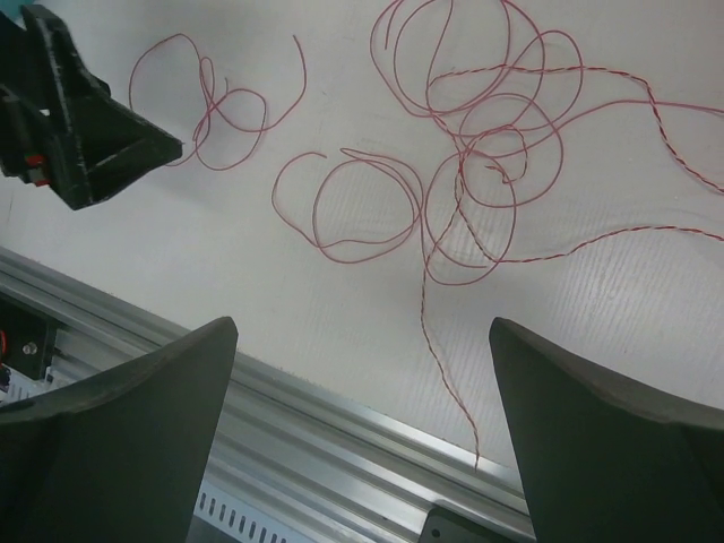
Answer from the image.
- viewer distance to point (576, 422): 9.0cm
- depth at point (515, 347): 12.6cm
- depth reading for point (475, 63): 30.3cm
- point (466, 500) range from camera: 32.8cm
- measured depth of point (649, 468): 6.7cm
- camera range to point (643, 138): 27.2cm
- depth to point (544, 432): 10.6cm
